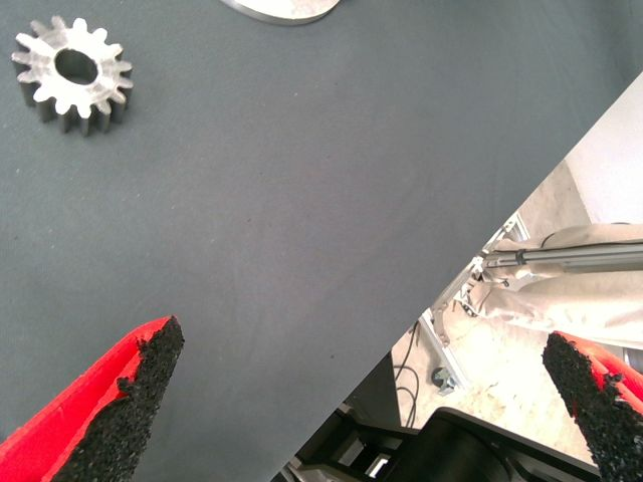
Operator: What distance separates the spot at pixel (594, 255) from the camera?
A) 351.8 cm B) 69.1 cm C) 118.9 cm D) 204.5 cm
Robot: C
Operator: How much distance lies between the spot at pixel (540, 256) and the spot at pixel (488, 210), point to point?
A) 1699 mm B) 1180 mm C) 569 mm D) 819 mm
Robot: B
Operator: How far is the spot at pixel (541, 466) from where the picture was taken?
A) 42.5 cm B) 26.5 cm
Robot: A
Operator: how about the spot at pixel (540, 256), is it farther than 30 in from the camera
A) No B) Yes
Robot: B
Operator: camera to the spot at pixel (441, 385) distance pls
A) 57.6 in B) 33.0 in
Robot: A
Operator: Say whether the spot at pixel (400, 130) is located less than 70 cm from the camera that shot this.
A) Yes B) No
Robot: A
